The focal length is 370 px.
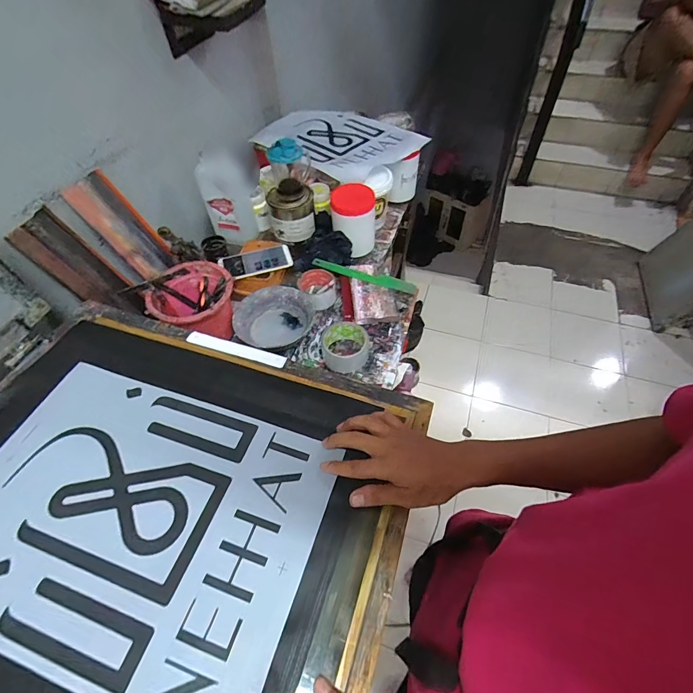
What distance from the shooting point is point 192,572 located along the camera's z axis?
0.402 metres

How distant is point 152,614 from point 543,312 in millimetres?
1877

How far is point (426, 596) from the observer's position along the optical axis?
1.757ft

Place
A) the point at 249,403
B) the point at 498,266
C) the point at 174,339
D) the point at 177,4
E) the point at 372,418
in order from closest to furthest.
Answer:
the point at 372,418
the point at 249,403
the point at 174,339
the point at 177,4
the point at 498,266

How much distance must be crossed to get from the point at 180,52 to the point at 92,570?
991mm

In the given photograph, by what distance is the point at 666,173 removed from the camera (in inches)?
80.34

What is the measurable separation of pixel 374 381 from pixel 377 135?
69.4 cm

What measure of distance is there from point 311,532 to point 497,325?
1.568m

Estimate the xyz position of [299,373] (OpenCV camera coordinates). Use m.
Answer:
(-0.070, 0.040, 0.557)

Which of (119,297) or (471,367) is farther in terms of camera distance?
(471,367)

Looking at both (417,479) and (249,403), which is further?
(249,403)

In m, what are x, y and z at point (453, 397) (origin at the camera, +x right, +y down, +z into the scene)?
(0.443, 0.212, 1.551)

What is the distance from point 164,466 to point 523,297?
1813 mm

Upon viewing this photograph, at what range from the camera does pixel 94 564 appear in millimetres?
406

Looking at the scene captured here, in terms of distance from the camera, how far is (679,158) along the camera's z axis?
1.990 meters

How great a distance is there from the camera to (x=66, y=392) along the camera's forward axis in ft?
1.738

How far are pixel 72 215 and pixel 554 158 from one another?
8.097 feet

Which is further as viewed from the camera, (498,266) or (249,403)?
(498,266)

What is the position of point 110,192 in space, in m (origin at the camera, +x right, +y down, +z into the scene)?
(-0.454, -0.296, 0.721)

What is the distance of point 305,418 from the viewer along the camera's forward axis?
0.509 meters

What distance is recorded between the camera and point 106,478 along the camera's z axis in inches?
18.11

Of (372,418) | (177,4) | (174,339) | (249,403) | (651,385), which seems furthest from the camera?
(651,385)

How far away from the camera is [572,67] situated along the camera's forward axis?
6.274 feet
